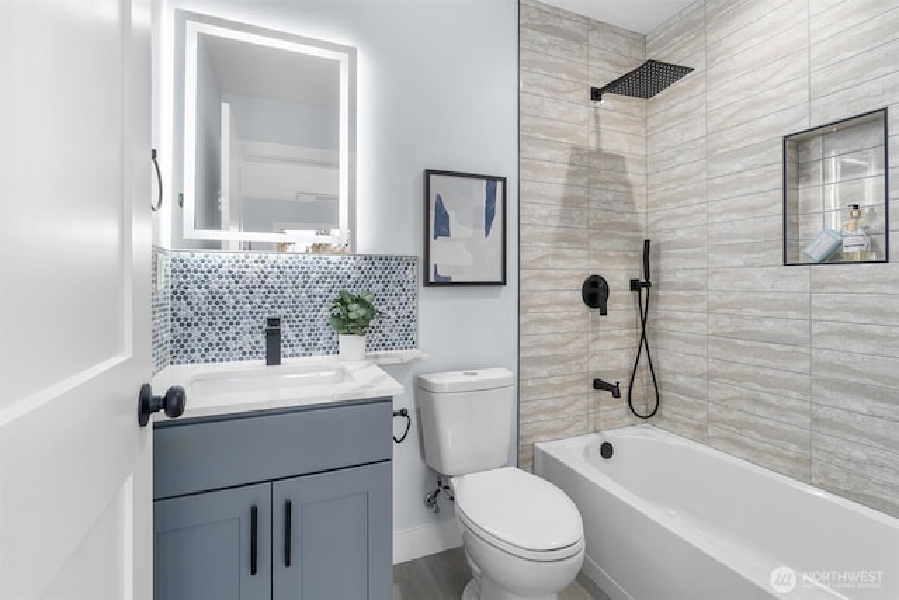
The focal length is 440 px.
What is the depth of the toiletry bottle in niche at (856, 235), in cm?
164.4
